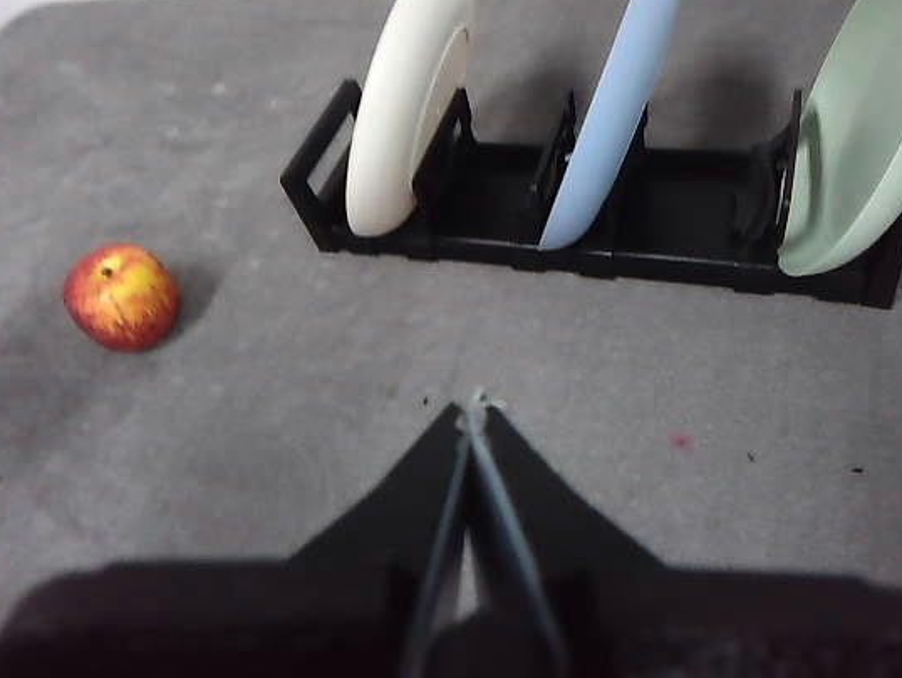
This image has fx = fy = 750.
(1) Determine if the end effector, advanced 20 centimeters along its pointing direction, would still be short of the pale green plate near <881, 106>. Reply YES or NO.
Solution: YES
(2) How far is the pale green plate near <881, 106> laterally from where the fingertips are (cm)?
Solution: Right by 23.4 centimeters
